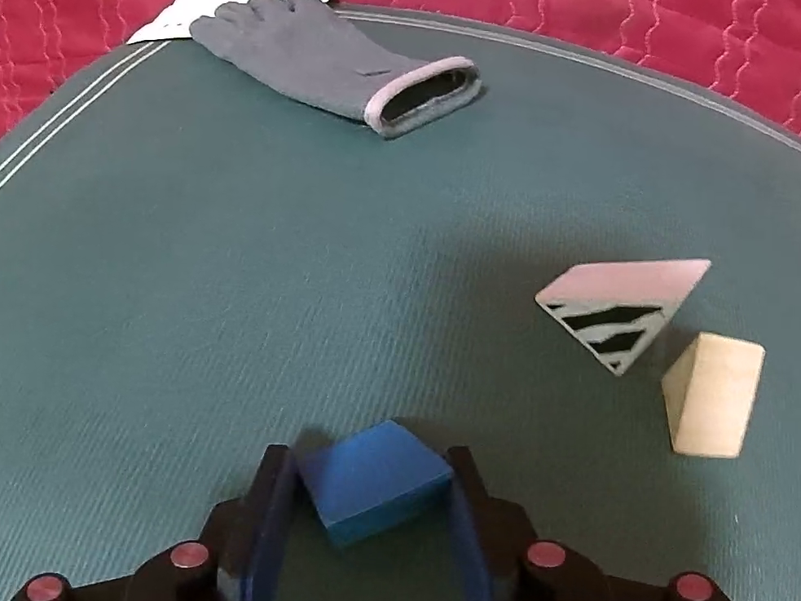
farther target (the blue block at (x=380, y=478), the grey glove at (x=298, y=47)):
grey glove
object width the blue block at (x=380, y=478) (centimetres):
3.1
